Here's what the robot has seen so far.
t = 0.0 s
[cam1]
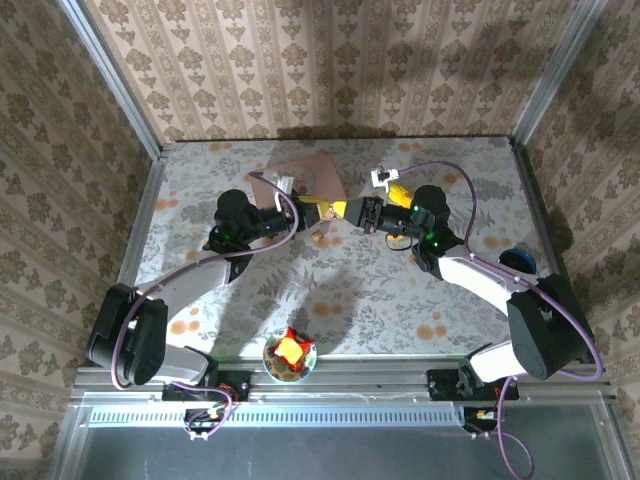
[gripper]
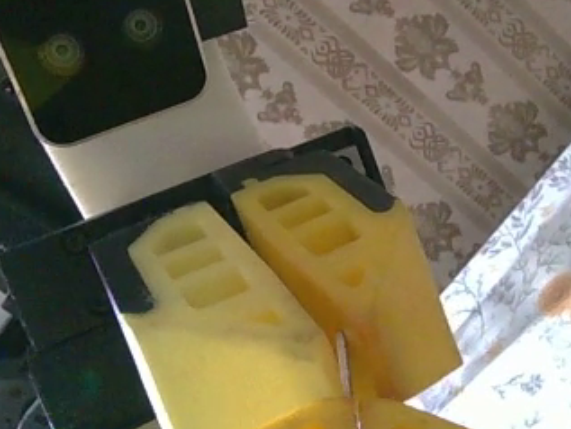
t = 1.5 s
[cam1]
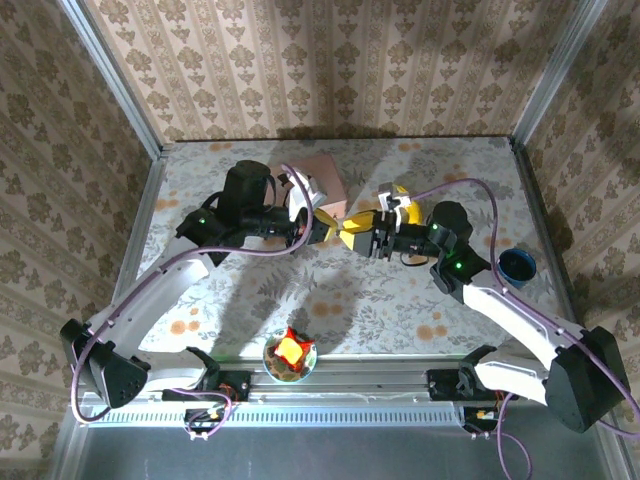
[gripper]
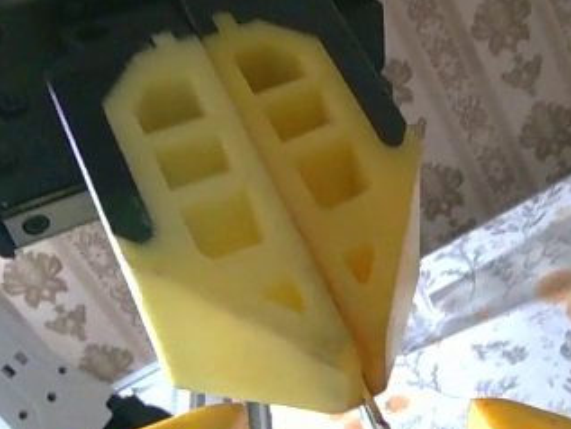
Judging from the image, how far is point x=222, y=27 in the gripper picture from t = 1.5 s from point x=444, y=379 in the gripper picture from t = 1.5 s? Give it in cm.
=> 48.0 centimetres
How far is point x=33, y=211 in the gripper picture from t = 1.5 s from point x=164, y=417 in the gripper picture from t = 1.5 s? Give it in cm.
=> 35.0 centimetres
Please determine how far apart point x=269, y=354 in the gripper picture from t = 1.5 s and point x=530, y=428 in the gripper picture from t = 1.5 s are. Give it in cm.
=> 3.8 centimetres
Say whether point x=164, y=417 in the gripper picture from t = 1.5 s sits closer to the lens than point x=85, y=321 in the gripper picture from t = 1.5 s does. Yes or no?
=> Yes
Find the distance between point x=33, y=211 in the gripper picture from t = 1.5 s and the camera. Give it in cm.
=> 16.4 centimetres
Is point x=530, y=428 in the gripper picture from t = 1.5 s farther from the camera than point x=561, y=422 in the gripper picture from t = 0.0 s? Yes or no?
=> No
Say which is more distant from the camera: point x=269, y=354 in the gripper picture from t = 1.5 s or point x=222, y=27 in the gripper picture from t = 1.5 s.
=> Point x=222, y=27 in the gripper picture from t = 1.5 s
